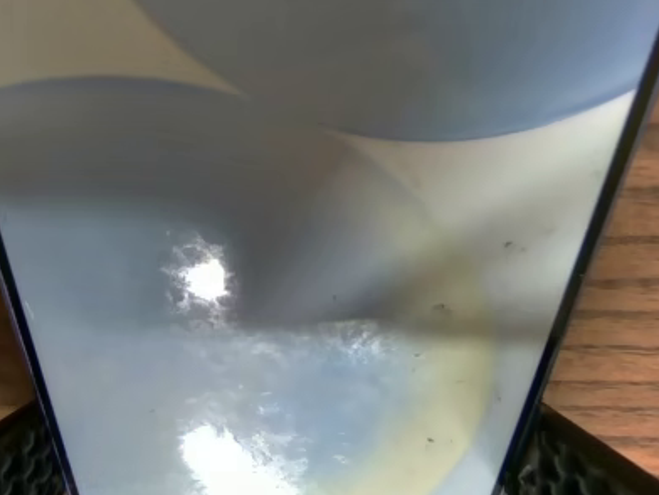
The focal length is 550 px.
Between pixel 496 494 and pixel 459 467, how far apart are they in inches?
0.41

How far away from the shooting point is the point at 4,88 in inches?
2.26

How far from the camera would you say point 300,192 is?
6.7 cm

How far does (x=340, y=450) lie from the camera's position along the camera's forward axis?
9.0cm

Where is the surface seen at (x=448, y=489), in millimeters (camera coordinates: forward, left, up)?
(97, -20, -41)

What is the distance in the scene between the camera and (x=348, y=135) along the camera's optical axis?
64mm

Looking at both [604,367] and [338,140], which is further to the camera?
[604,367]

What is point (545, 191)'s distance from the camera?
0.070 m

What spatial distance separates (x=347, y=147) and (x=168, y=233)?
2.5 centimetres

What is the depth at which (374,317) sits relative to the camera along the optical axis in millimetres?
77

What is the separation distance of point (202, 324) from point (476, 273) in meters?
0.038

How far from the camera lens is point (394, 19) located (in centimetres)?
5.8

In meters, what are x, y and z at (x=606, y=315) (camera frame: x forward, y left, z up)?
(0.090, -0.042, -0.010)

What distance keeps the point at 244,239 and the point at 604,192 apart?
0.149 ft

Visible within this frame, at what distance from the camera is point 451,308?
0.078 m

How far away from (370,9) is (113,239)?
0.041 metres

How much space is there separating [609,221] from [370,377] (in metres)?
0.040

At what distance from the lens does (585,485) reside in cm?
8.4

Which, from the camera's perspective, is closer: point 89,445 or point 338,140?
point 338,140

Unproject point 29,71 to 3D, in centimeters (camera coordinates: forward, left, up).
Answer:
(5.7, 3.3, 2.0)
